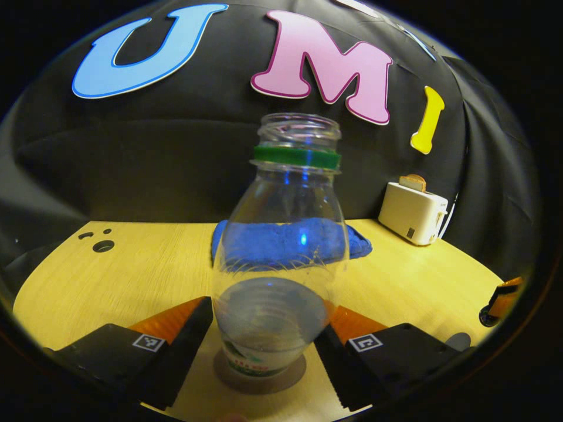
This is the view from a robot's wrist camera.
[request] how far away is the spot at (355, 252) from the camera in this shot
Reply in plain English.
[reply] From the viewpoint of this photo, the spot at (355, 252) is 37.3 centimetres away.
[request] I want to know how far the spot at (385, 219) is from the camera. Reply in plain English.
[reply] Along the camera's viewing axis, the spot at (385, 219) is 56.7 centimetres out.
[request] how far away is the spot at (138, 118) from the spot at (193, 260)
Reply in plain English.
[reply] Between the spot at (193, 260) and the spot at (138, 118), the distance is 32.4 centimetres.
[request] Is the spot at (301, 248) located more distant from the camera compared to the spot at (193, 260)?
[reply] nope
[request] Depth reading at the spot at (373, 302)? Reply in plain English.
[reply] The spot at (373, 302) is at a depth of 26.1 centimetres.
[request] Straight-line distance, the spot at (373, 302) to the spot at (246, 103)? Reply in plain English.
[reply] Measured point to point, the spot at (373, 302) and the spot at (246, 103) are 45.8 centimetres apart.
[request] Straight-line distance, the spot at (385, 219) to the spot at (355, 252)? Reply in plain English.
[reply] Straight-line distance, the spot at (385, 219) to the spot at (355, 252): 28.0 centimetres.
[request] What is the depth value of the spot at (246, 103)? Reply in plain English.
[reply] The camera's distance to the spot at (246, 103) comes out to 29.3 centimetres.
